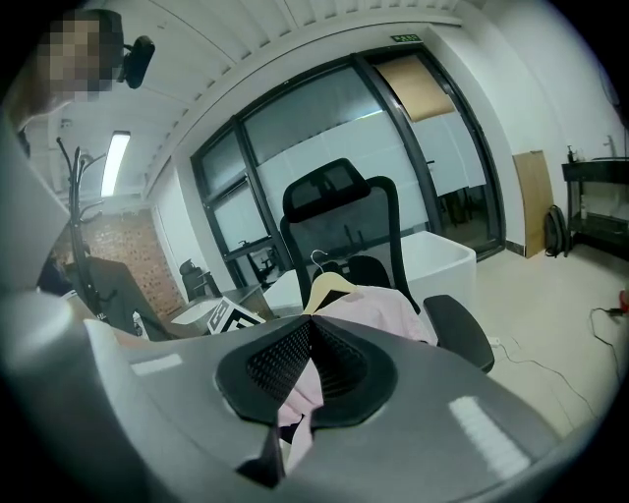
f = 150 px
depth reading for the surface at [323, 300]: 1.2 feet
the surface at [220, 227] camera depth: 6.3 feet
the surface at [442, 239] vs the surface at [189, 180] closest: The surface at [442, 239]
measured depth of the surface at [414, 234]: 4.0 feet
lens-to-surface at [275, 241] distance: 5.4 feet
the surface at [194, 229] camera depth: 5.3 feet
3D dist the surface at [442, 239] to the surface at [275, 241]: 5.2 feet
